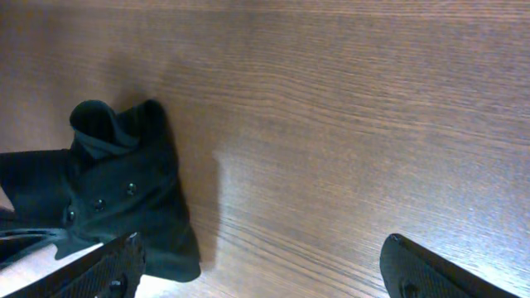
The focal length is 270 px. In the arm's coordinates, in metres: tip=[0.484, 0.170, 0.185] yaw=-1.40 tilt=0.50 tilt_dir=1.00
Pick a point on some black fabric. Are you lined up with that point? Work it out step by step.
Black fabric: pixel (98, 189)
Going straight down, the gripper lands at: (335, 166)
Offset right in the image ≈ -0.237 m
Offset up in the image ≈ -0.028 m
Image right, in the arm's axes = (cos(yaw), sin(yaw)) = (cos(-1.40), sin(-1.40)) = (0.170, -0.985)
Image up, in the arm's axes = (-sin(yaw), cos(yaw)) = (0.985, 0.170)
Move = offset right × image right + offset up × image up = -0.237 × (0.170, -0.985) + (-0.028) × (0.985, 0.170) = (-0.068, 0.229) m
Goal = tip + move = (0.484, 0.170) + (-0.068, 0.229) = (0.416, 0.399) m
Distance to move = √((-0.068)² + 0.229²) = 0.239 m
Lined up (within 0.02 m)? 0.239 ≥ 0.02, so no
